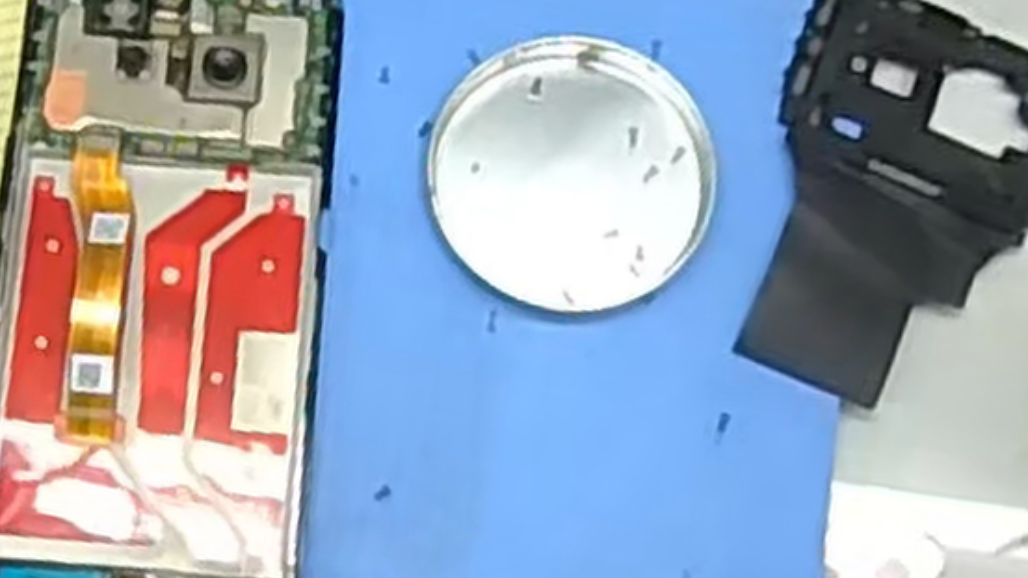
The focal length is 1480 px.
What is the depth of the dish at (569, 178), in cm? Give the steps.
Edge pixels: (424, 176), (715, 176)
Physical size ≈ 6.8 cm
Size in the image = 715 - 424 = 291 px
Depth = focal length * physical size / size in the image = 1480 * 6.8 / 291 = 34.6 cm
